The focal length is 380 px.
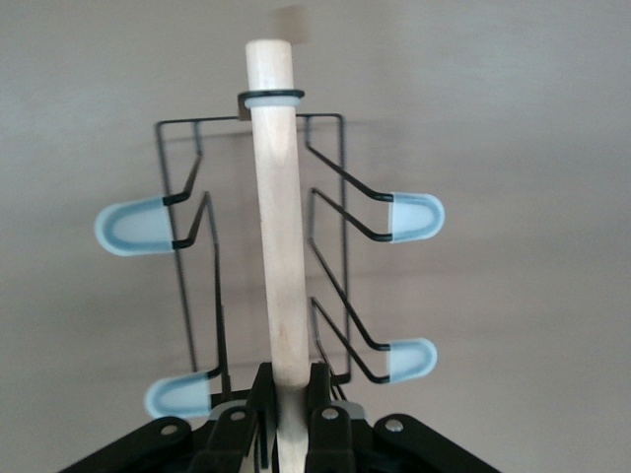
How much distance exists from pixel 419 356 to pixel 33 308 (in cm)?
38.9

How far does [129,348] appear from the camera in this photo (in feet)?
1.288

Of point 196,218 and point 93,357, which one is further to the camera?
point 93,357

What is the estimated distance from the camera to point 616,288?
1.289 feet

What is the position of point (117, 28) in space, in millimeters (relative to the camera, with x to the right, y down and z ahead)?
(-166, -177, 314)

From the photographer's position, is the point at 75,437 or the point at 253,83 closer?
the point at 253,83

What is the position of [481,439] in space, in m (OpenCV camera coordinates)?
(0.189, 0.231, 0.439)

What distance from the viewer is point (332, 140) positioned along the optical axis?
1.130 feet

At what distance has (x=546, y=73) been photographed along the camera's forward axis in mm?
335

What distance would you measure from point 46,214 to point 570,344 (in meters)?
0.546

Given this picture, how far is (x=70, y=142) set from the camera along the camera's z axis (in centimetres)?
33.7

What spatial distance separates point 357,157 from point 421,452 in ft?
0.932

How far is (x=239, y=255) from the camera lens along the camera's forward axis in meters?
0.370

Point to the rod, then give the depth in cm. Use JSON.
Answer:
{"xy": [275, 197], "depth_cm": 12.3}

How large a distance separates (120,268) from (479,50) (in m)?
0.385

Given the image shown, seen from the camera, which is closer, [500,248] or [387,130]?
[387,130]

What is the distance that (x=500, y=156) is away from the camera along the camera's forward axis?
0.353 m

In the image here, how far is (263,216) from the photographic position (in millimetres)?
126
